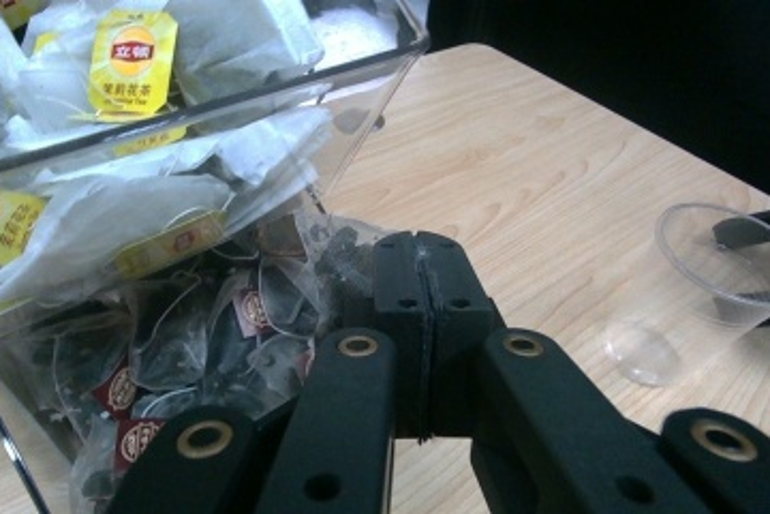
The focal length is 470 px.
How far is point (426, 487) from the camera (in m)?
0.231
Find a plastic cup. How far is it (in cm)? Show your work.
Location: (724, 273)
Edges: (656, 223), (731, 346)
Apparent size = √((731 − 656)² + (346 − 223)²) = 144 px
Actual size ≈ 7.2 cm
Depth = focal length × actual size ÷ apparent size = 470 × 7.2 ÷ 144 = 23.5 cm
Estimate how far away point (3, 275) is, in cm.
10.6
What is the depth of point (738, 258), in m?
0.243
